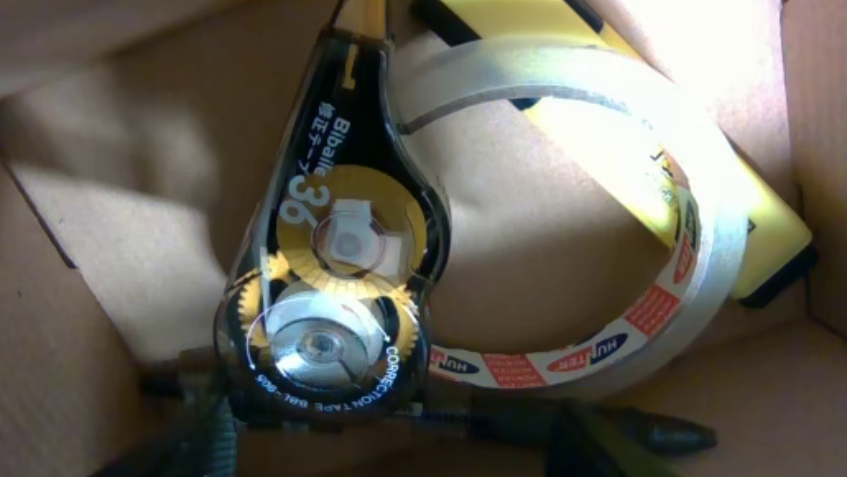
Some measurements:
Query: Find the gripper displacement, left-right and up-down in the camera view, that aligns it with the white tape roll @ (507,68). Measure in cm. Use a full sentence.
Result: To center the white tape roll @ (507,68) on the tool axis, the gripper moves 2.4 cm right and 5.6 cm up.
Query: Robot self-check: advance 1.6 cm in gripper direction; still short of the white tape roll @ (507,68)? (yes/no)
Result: Yes
